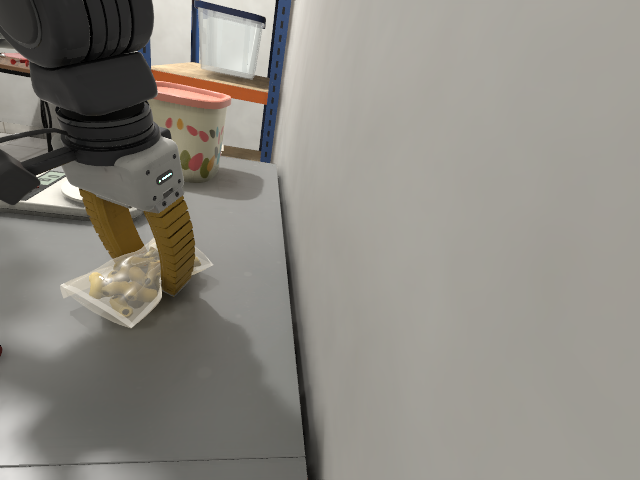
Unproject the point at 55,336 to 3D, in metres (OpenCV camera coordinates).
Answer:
(-0.237, 0.086, 0.302)

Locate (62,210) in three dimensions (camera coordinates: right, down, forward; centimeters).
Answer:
(-35.4, -4.1, 46.4)

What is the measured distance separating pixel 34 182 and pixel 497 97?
0.28 metres

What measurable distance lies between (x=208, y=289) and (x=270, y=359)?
0.414 ft

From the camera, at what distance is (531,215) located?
87mm

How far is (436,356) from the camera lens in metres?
0.12

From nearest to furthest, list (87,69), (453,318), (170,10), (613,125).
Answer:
(613,125) → (453,318) → (87,69) → (170,10)

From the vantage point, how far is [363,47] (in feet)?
0.83

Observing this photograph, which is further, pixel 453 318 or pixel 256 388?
pixel 256 388

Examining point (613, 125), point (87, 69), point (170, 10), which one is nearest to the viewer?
point (613, 125)

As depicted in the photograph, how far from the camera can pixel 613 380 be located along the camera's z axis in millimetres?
64

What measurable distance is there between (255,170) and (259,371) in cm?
61.8

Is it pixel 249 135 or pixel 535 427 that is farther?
pixel 249 135

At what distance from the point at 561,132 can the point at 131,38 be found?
26.2 cm

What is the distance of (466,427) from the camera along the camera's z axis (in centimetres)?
10.2

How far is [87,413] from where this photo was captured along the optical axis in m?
0.25

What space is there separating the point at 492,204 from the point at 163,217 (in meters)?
0.27

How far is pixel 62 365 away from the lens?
27.9 cm

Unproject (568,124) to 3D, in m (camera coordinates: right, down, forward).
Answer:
(0.058, -0.027, 0.079)

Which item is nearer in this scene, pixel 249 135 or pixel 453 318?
pixel 453 318

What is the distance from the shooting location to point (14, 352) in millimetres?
281

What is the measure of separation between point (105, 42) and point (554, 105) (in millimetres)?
252

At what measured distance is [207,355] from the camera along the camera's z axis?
0.32 meters
